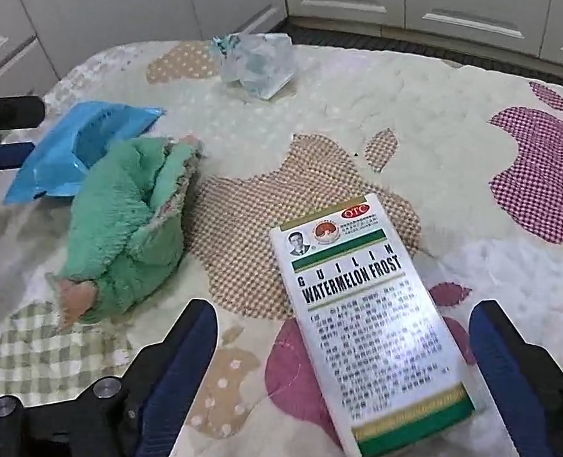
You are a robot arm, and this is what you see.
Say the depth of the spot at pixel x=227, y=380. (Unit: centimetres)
16.7

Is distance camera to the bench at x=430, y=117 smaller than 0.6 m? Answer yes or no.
yes

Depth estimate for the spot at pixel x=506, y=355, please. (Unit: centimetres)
8.1

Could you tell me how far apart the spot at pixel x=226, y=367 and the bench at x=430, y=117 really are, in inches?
7.6

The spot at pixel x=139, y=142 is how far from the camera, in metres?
0.237

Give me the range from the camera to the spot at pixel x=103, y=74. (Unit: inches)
14.9

